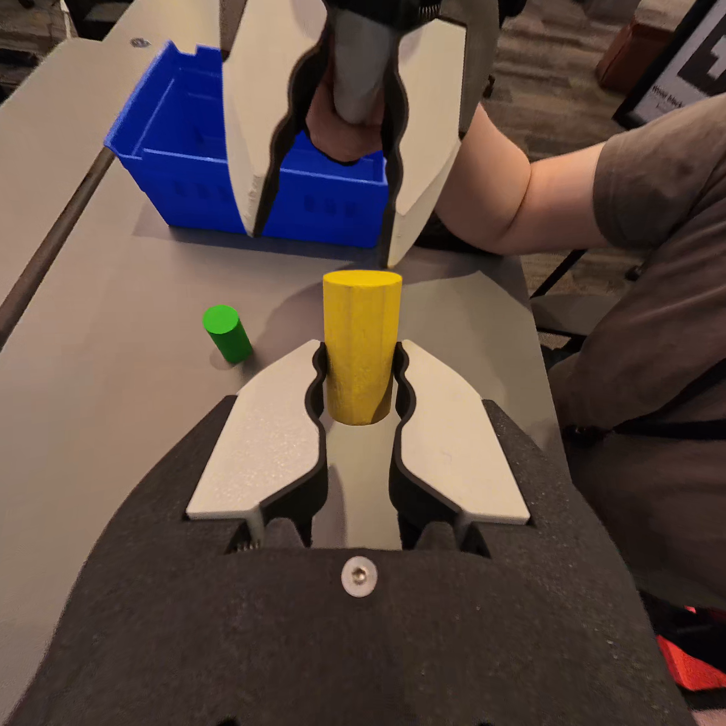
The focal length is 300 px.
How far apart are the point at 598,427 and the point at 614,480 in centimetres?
5.6

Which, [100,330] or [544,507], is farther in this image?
[100,330]

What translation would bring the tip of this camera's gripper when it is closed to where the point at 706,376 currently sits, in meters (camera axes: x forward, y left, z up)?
(0.107, -0.284, -0.019)

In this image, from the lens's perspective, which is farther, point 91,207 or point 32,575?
point 91,207

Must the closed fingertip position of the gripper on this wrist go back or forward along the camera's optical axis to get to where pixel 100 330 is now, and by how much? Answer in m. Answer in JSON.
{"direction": "forward", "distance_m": 0.174}

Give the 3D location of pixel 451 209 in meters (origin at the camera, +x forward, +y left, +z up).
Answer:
(0.351, -0.102, 0.177)

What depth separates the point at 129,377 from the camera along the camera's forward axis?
30.2 centimetres

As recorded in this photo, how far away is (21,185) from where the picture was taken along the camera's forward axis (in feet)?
1.253

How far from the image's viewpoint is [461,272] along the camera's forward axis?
1.370 feet

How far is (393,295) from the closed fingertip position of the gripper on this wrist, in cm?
3.9

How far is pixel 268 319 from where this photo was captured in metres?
0.350

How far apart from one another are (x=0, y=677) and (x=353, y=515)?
0.856ft

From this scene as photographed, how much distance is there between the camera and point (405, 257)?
16.35 inches

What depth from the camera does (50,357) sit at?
301 mm

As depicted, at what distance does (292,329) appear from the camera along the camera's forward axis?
348 mm

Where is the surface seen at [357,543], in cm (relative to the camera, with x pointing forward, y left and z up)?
(26.9, 0.5, -16.0)

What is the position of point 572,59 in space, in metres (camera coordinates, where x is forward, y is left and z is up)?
(2.403, -1.654, 2.397)

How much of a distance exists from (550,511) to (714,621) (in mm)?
757

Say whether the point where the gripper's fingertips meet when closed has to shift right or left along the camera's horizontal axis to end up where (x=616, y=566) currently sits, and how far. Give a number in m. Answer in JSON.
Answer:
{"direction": "right", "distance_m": 0.047}

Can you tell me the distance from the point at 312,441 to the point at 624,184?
0.385 meters

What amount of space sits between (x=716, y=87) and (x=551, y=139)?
1.796m

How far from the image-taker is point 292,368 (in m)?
0.107

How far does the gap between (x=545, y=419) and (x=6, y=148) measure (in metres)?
0.764

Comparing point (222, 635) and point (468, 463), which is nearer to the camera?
point (222, 635)

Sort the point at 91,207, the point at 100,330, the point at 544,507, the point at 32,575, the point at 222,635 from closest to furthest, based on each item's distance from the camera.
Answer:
the point at 222,635
the point at 544,507
the point at 32,575
the point at 100,330
the point at 91,207

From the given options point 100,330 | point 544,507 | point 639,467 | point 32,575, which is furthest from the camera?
point 100,330

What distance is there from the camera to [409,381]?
101mm
